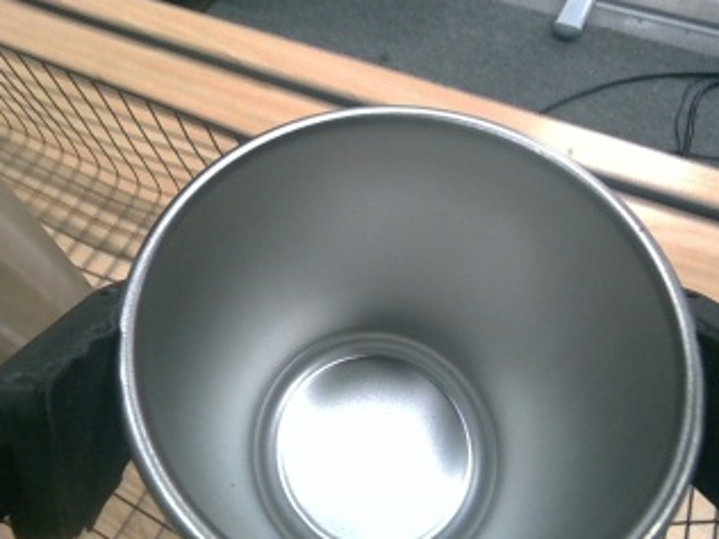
Quick one: depth of point (469, 280)? I need it in inches. roughly 3.9 inches
Range to the shiny steel cup seen at (410, 337)? I need it in inches. roughly 4.5 inches
How far is point (519, 101) from me, looking through this camera? I need it in inches. roughly 48.4 inches
Guess how far point (258, 19) is from the lens. I need it in inches. roughly 55.3 inches
For this image, determine the depth of point (531, 365). I need it in inches. roughly 3.7 inches
